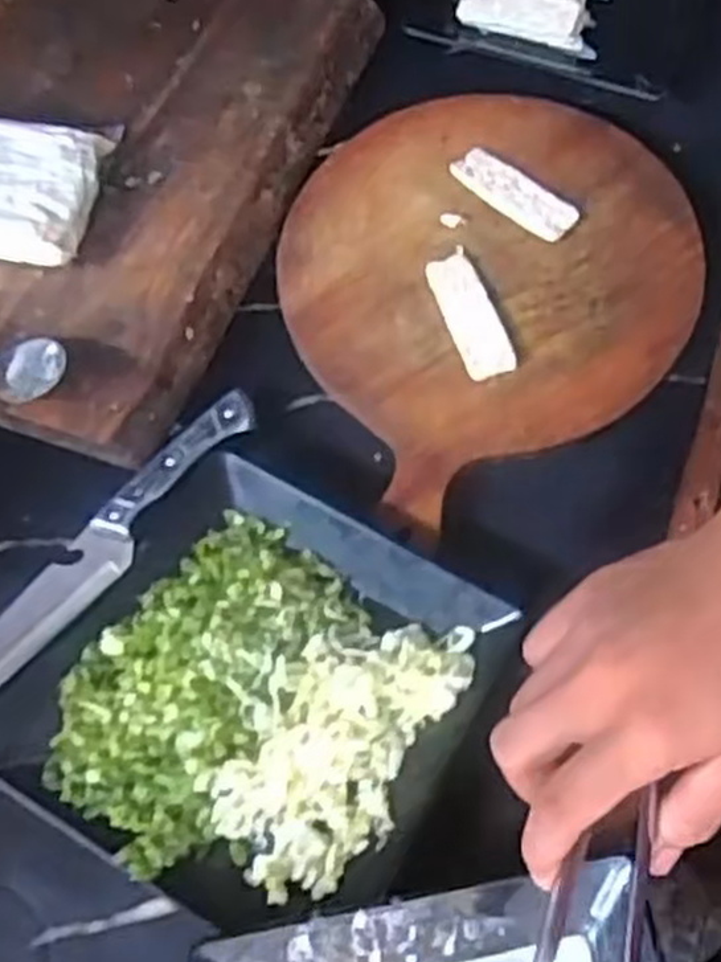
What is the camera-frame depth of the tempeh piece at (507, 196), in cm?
63.7
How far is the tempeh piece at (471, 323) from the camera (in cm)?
60.1
